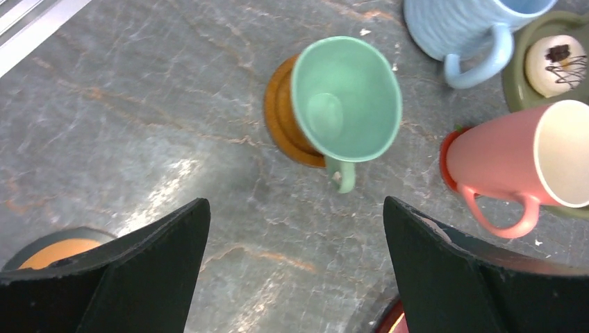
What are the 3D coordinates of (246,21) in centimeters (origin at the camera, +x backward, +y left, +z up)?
(-27.2, 4.7, 13.3)

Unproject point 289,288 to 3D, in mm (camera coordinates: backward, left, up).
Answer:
(-270, 8, -109)

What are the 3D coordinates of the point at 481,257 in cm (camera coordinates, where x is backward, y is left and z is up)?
(-7.7, -4.8, -2.3)

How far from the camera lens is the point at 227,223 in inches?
10.18

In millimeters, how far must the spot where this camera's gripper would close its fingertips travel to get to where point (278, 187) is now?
123

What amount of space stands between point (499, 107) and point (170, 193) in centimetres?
36.3

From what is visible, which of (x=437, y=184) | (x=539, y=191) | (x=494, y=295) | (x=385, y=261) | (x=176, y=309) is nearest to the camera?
(x=494, y=295)

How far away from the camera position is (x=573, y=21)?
1.171ft

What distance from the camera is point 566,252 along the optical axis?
36.0 cm

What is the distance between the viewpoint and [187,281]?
119 mm

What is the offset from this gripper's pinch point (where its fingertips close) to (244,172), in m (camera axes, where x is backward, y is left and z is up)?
(-0.115, 0.046, 0.014)

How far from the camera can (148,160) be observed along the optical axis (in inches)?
9.63

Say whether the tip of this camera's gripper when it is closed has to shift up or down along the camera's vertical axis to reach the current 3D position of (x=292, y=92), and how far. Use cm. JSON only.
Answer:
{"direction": "up", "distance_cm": 7.1}

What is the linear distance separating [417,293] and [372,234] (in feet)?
0.623

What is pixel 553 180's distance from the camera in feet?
0.821

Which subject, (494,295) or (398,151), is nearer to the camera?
(494,295)

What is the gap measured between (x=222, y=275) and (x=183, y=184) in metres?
0.084

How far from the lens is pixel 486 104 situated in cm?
33.9

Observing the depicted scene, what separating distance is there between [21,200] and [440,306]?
28.1 centimetres

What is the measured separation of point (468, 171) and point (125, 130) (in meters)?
0.305

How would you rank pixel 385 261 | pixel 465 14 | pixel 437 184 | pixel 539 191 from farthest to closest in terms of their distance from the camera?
pixel 437 184 → pixel 385 261 → pixel 465 14 → pixel 539 191

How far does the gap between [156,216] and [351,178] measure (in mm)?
160

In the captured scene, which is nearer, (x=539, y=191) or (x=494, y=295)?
(x=494, y=295)

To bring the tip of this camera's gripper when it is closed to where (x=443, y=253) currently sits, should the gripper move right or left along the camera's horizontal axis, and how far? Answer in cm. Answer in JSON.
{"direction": "right", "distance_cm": 4.4}

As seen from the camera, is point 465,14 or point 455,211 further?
point 455,211

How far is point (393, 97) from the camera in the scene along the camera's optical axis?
233 mm

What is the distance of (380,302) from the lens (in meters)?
0.292
